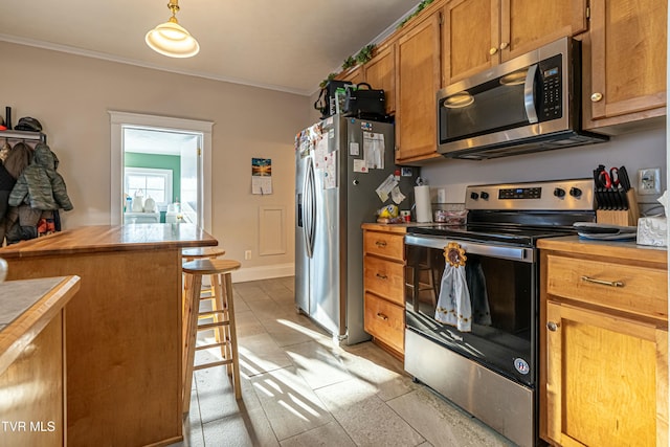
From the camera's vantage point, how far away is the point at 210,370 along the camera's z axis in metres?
2.06

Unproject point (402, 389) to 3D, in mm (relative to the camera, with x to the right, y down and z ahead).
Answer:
(375, 926, 1813)

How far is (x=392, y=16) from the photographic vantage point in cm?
276

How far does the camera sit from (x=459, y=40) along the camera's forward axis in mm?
1967

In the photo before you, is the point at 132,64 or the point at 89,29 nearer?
the point at 89,29

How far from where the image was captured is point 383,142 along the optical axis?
2.47 meters

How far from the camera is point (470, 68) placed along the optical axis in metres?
1.92

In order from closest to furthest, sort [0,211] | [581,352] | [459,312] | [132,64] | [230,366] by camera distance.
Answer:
1. [581,352]
2. [459,312]
3. [230,366]
4. [0,211]
5. [132,64]

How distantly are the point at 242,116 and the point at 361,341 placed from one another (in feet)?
10.4

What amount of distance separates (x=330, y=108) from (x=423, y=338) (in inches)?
81.4

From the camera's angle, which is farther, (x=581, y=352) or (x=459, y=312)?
(x=459, y=312)

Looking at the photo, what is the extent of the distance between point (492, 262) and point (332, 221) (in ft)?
4.06

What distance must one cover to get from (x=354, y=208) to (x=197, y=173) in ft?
8.11

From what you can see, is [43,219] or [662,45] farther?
[43,219]

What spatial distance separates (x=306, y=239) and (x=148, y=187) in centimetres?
645

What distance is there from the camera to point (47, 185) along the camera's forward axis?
118 inches

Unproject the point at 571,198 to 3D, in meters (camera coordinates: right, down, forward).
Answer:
(1.20, -0.13, 1.66)

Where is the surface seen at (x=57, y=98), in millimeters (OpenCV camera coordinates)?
(-2785, -1248, 3268)

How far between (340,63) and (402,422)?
3451 millimetres

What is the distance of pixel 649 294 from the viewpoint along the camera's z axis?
1022 mm

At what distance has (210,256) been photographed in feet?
7.09

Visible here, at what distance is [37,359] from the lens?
64cm

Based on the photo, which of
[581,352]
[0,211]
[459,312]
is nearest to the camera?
[581,352]
